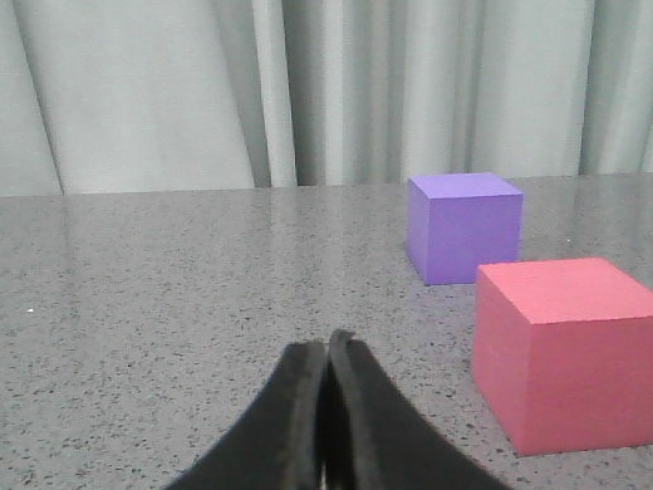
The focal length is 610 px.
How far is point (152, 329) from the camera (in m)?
0.356
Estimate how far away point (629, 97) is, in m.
0.650
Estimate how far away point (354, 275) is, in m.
0.423
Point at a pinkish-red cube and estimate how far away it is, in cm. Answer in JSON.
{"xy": [575, 342], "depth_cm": 23.1}
